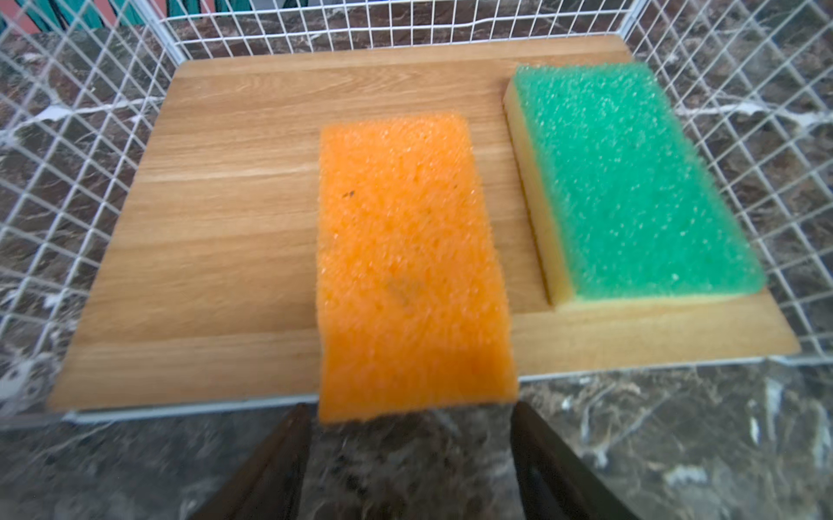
Question: Which word wrongly describes where the orange sponge at pixel x=412, y=270 is relative to the green sponge at pixel x=631, y=180, left or right?
Answer: right

Question: To shift a zoomed-in viewing window from the orange sponge at pixel x=412, y=270 over to the green sponge at pixel x=631, y=180, would the window move left or right?
Answer: right

